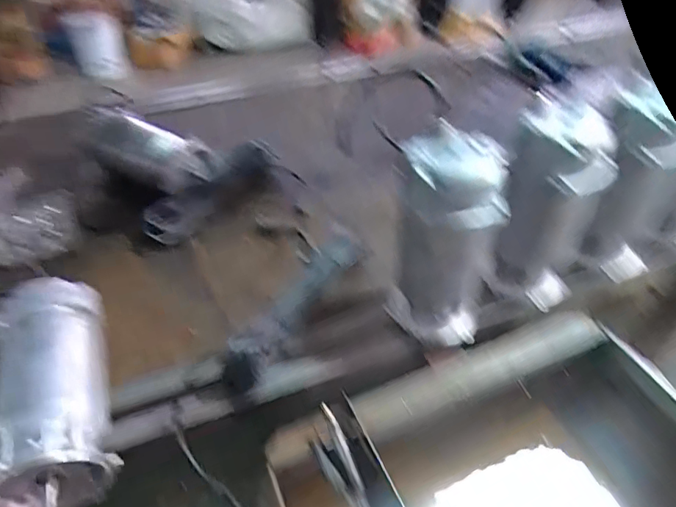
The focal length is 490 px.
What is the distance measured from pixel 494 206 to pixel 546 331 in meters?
0.27

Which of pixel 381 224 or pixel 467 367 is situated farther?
pixel 381 224

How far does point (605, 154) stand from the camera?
2.225 ft

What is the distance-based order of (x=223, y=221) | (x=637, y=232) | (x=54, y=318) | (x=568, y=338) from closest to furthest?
(x=54, y=318) < (x=568, y=338) < (x=637, y=232) < (x=223, y=221)

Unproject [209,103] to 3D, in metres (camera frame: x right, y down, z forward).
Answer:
(-0.393, -0.460, 1.512)

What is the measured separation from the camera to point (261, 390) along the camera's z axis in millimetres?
706

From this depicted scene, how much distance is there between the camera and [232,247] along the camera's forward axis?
37.85 inches

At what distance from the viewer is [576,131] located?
67.9 cm

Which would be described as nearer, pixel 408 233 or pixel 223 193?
pixel 408 233

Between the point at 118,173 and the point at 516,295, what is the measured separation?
0.85 m

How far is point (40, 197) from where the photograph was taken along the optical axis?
1.09 metres

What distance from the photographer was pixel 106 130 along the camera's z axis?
109.8cm

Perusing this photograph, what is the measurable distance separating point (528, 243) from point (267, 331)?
1.367ft

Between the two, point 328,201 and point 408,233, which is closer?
point 408,233

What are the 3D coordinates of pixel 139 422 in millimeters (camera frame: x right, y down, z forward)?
(-268, 230, 669)

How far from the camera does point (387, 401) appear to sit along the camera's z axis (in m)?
0.69

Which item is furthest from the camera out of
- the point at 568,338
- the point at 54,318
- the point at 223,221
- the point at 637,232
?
the point at 223,221

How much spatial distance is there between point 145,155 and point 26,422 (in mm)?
608

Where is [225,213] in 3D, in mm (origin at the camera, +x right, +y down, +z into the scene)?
(-228, -81, 1004)

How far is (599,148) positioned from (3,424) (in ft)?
2.72

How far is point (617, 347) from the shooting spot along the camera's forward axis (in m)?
0.77

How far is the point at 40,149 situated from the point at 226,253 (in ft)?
2.32

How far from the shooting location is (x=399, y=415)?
679 millimetres
